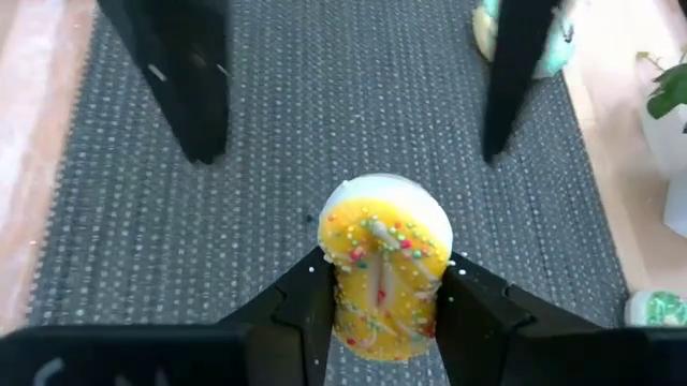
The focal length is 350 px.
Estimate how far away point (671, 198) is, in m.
0.275
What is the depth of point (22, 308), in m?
0.162
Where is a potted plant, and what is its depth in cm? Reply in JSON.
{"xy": [663, 112], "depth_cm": 27.4}
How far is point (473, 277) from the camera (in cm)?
7.8
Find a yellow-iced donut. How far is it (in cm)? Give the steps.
Pixel: (384, 232)
Edge pixels: (335, 266), (446, 266)
Apparent size = 446 - 335 = 111 px
Real size ~ 2.7 cm
Depth = focal length * real size / apparent size = 350 * 2.7 / 111 = 8.5 cm
